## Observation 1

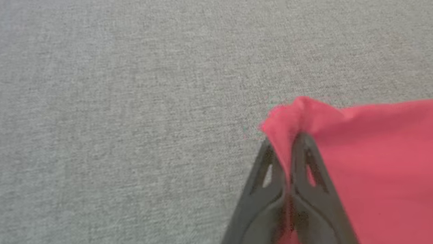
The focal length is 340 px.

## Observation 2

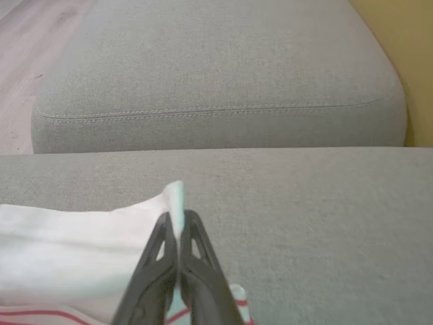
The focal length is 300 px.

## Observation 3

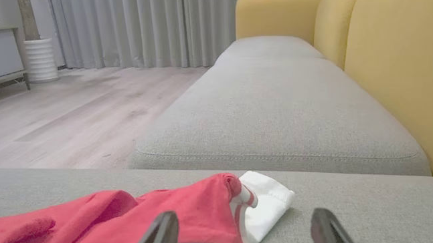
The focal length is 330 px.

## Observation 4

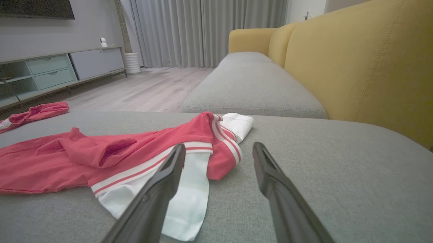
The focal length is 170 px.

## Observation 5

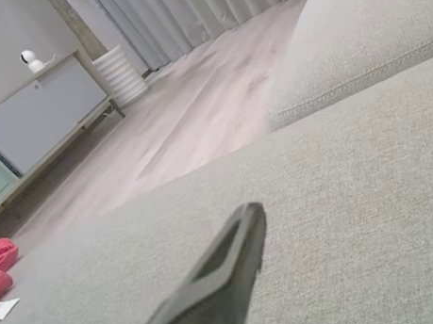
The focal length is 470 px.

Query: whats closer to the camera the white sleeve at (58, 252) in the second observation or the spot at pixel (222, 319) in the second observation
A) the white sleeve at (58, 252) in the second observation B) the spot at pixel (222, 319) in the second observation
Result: B)
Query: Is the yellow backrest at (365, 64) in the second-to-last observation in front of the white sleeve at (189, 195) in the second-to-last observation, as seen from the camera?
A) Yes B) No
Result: B)
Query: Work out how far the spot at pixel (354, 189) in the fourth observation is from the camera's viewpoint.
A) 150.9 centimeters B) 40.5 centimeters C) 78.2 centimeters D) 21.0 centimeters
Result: D)
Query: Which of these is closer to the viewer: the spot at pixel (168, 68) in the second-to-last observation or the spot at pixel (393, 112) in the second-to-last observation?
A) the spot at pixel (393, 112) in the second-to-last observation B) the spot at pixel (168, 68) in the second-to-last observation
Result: A)
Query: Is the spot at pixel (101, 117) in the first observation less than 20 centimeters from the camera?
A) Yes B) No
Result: A)
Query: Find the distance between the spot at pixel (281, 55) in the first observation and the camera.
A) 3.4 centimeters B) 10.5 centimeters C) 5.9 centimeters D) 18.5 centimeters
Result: D)
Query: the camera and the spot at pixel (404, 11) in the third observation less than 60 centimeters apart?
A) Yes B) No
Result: B)
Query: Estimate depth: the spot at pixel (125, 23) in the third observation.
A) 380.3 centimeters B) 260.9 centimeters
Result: A)
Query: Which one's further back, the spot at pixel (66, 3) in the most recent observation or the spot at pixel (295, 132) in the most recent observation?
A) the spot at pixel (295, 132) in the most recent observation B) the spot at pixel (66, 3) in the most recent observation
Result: B)
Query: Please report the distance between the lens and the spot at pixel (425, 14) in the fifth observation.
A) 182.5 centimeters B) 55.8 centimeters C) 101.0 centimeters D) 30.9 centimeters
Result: B)
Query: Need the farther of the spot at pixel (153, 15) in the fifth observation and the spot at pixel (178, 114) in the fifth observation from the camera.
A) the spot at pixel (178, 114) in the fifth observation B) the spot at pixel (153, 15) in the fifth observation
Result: B)
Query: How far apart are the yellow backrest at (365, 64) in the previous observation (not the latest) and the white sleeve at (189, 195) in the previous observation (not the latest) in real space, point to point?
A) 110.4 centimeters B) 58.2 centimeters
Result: B)
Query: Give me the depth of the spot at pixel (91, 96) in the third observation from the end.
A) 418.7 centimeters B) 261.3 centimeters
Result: B)
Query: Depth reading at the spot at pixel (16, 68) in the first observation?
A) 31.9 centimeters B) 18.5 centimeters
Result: B)
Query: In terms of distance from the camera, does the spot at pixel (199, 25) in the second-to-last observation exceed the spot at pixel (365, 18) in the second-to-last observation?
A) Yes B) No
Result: A)
